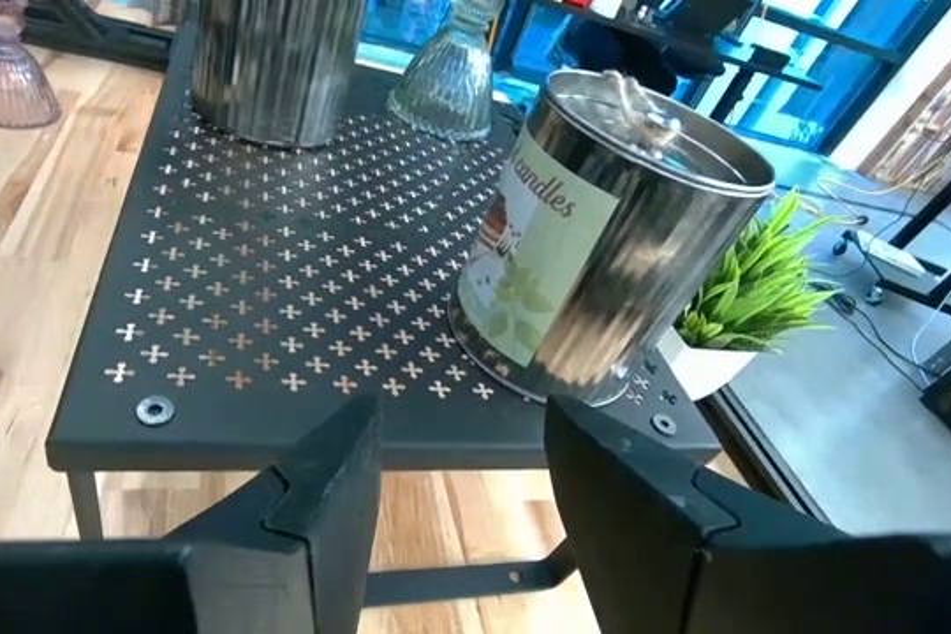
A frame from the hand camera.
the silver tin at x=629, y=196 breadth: 6.6 cm
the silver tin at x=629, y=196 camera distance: 15.1 cm
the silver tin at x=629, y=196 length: 11.4 cm
